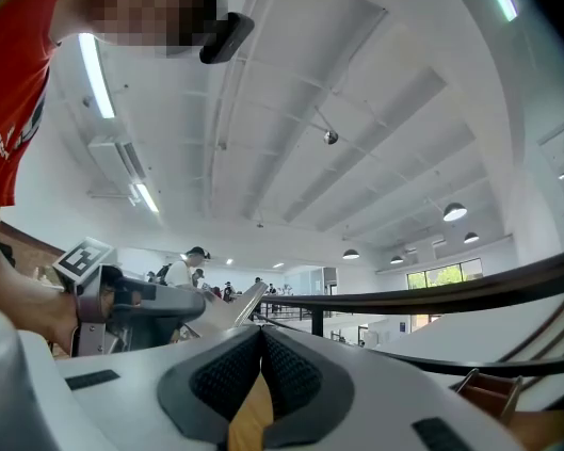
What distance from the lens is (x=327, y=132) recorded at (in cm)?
195.9

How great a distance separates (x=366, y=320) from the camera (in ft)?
20.553

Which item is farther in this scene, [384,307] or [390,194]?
[390,194]

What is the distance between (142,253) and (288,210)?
486.0 cm

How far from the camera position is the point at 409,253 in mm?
5733

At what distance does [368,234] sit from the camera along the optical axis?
19.785 feet

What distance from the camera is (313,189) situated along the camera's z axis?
4315mm

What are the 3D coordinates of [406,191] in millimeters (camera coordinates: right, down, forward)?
(3438, -994, 3932)

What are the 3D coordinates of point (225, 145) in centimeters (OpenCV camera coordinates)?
(-93.8, -139.7, 255.0)

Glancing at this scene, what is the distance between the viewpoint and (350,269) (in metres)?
6.350

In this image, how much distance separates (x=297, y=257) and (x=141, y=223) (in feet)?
17.204

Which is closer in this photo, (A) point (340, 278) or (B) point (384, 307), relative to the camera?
(B) point (384, 307)

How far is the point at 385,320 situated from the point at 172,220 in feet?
32.968

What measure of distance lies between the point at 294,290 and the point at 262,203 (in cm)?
349.1

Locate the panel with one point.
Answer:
[246,300]

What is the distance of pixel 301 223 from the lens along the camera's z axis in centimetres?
576.0

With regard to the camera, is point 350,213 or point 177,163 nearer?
point 177,163

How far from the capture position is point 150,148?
7.738ft
